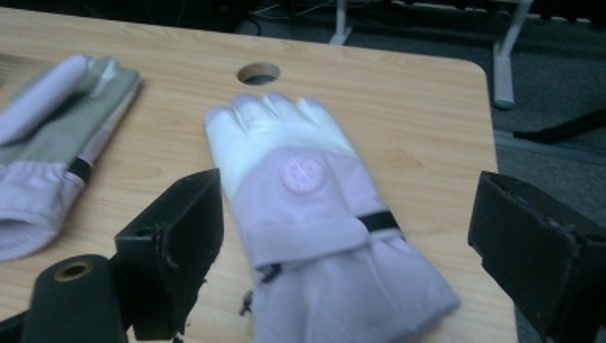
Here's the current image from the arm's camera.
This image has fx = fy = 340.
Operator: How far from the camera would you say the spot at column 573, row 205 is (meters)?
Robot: 0.957
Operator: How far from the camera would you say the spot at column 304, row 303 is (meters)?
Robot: 0.180
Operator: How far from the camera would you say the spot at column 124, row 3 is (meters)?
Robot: 1.263
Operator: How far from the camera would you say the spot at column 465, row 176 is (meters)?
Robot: 0.276
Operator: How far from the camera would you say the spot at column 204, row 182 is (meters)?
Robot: 0.086
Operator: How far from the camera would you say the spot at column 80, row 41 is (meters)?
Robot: 0.464
